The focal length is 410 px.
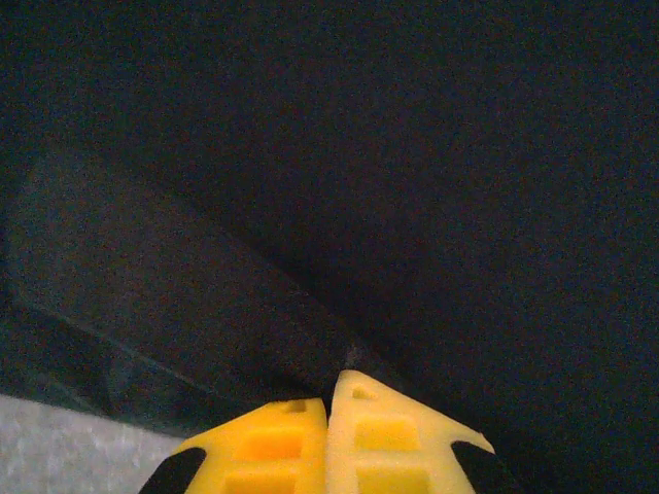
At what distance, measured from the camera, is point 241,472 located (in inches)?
2.29

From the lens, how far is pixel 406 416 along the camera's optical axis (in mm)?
72

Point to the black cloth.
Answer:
[412,154]

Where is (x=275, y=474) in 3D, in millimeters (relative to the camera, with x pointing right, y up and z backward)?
(-7, -33, -58)

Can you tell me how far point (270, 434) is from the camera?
0.071 m

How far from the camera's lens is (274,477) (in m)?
0.058

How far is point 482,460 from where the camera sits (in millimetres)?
58

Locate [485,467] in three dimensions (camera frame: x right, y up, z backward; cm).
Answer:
(2.3, -3.1, -5.6)

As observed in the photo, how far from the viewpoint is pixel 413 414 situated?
0.073 m

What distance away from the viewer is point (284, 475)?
58 mm

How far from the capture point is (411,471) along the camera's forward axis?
0.058 meters
